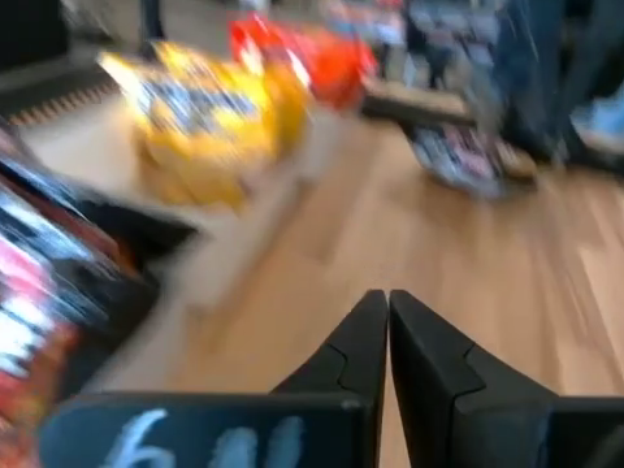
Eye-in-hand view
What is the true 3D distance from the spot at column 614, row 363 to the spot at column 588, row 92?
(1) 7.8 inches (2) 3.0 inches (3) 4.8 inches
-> (1) 7.8 inches
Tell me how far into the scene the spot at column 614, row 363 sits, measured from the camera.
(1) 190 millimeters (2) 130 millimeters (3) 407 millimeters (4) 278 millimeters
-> (4) 278 millimeters
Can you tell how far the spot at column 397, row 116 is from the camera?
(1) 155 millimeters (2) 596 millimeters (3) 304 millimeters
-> (2) 596 millimeters
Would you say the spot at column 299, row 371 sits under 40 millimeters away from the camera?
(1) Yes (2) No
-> (2) No
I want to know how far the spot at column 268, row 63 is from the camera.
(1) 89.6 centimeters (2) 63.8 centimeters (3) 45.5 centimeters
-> (3) 45.5 centimeters
